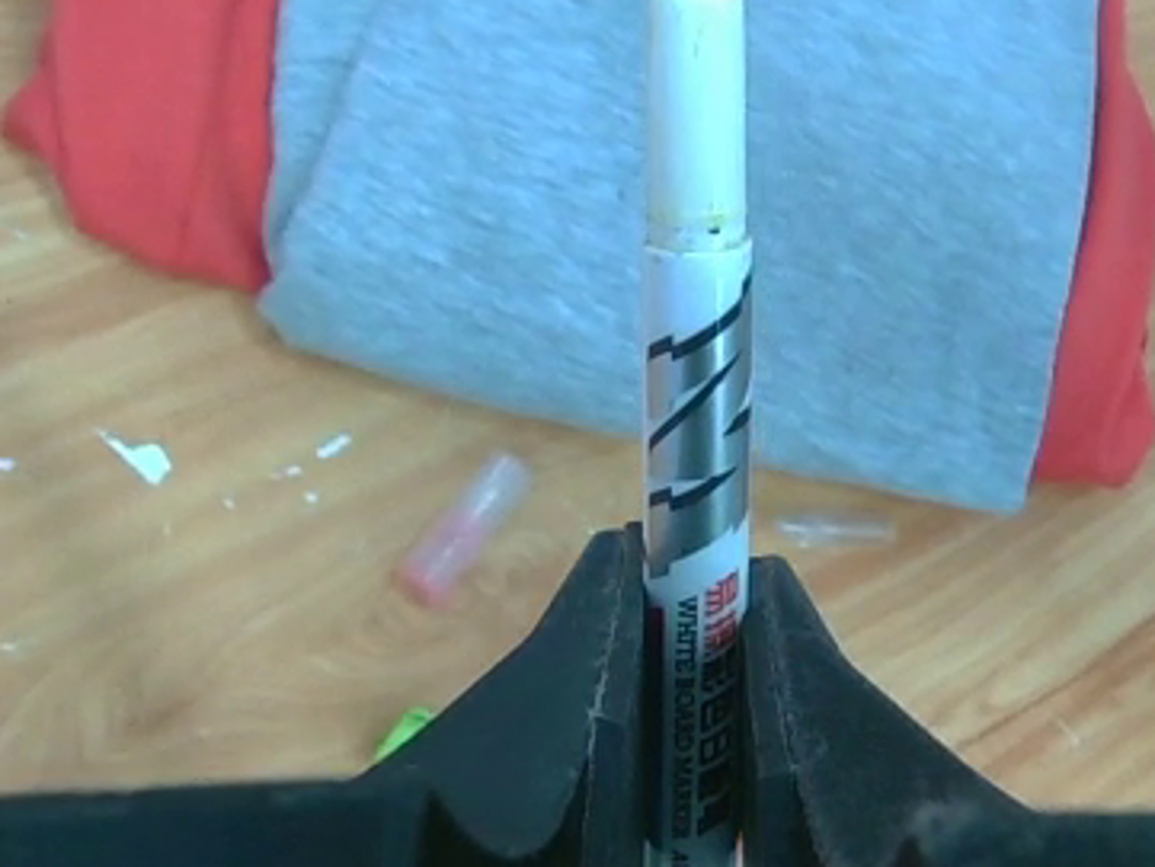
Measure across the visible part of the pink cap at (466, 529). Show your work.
Real span ~ 4.1 cm
Opposite edges: (413, 593), (524, 461)
Span in pixels = sqrt((524 - 413)**2 + (593 - 461)**2) = 172 px
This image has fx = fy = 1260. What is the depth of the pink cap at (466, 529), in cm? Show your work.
Distance from the camera = focal length * real span / span in pixels = 1260 * 4.1 / 172 = 30.0 cm
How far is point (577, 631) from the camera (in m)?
0.12
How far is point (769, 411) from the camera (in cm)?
30.8
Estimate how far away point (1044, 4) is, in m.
0.37
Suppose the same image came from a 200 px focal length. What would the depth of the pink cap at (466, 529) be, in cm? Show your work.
Distance from the camera = focal length * real span / span in pixels = 200 * 4.1 / 172 = 4.8 cm
